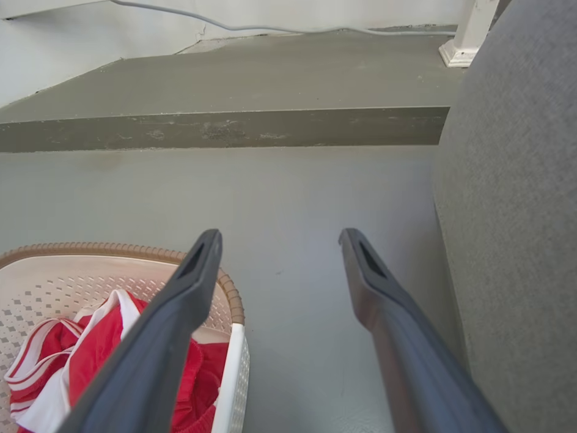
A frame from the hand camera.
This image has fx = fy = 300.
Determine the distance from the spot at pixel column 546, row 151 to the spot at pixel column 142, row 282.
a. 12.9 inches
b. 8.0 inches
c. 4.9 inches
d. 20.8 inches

a.

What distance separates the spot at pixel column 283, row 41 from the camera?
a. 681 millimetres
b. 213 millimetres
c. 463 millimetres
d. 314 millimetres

a.

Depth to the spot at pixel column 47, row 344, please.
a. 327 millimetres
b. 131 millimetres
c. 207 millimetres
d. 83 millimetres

a.

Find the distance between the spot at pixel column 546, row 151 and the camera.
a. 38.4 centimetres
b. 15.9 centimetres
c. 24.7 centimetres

b.

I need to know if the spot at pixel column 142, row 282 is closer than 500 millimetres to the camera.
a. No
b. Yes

b.

